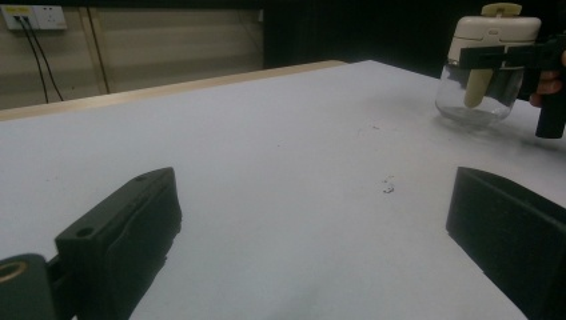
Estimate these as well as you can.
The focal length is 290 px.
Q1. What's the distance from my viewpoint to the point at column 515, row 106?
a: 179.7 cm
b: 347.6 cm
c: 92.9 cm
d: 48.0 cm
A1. d

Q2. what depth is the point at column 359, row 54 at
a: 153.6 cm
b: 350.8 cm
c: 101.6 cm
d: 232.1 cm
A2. c

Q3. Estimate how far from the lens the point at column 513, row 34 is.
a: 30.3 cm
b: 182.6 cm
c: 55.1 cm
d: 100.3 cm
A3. a

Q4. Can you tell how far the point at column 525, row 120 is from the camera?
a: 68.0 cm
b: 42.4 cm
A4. b

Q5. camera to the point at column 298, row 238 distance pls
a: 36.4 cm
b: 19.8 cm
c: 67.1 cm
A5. b

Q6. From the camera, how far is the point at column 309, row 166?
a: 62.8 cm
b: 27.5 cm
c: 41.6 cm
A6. b

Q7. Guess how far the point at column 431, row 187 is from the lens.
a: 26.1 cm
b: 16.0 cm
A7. a

